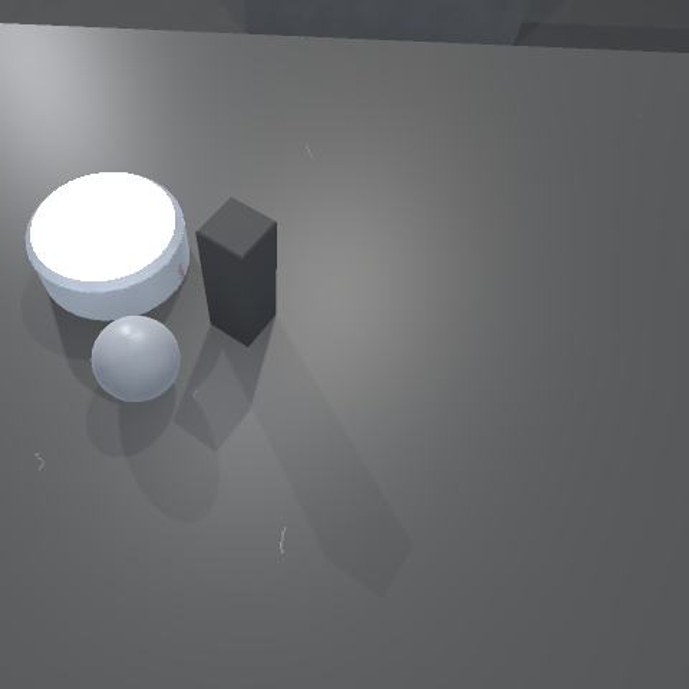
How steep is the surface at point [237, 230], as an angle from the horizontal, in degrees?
0

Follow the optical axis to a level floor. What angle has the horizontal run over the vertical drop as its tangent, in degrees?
31

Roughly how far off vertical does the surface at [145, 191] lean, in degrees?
90

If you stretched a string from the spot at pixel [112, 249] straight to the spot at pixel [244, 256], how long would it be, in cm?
9.2

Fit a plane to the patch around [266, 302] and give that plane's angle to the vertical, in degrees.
0

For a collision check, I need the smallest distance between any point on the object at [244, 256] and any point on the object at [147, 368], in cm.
2.6

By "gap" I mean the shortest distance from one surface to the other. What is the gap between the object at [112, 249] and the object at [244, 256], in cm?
2.8

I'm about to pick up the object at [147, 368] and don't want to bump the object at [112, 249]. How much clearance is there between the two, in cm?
1.6

